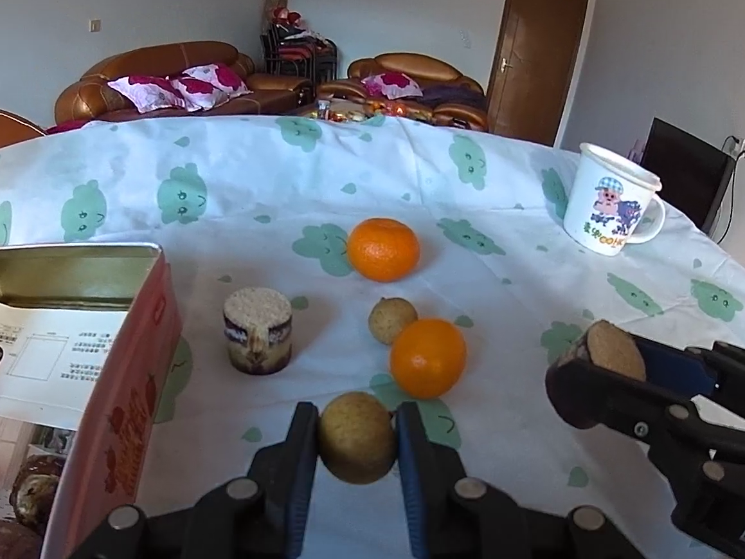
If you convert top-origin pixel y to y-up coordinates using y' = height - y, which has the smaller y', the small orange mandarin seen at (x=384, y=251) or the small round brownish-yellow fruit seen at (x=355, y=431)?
The small round brownish-yellow fruit.
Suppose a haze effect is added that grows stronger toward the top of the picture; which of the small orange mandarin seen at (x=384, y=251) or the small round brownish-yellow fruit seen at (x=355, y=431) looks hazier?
The small orange mandarin.
